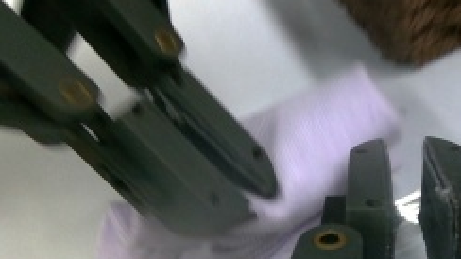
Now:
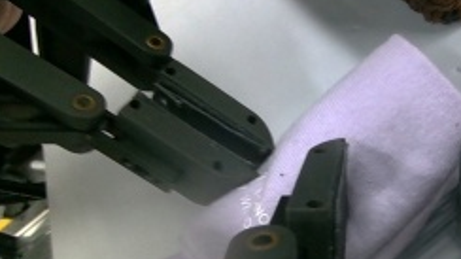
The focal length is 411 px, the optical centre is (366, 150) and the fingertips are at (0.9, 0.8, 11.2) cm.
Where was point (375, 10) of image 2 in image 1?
[339, 35]
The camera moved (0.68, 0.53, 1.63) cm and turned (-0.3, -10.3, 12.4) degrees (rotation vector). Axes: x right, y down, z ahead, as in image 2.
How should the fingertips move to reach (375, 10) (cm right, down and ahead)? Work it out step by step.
In image 1: (339, 35)
Lens distortion: small
With the camera's turn undone = (339, 35) rotated by (0.3, 10.3, -12.4) degrees = (388, 33)
Parallax in y = 33 - 10 = 23 px
Pixels from centre = 33 - 150 = -117 px
Depth = (focal length · move down - pixels from centre · move ahead) / parallax = (411 · 0.53 - (-117) · 1.63) / 23 = (217.83 - (-190.71)) / 23 = 408.54 / 23 = 17.8 cm
Right of the camera = (x - centre x) · depth / focal length = (375 - 366) · 17.8 / 411 = 0.4 cm
Down from the camera = (y - centre y) · depth / focal length = (10 - 150) · 17.8 / 411 = -6.1 cm
From the fingertips = (right, down, depth) - fingertips = (0.4, -6.1, 17.8) - (0.9, 0.8, 11.2) = (-0.5, -6.9, 6.6) cm
Between the fingers? no
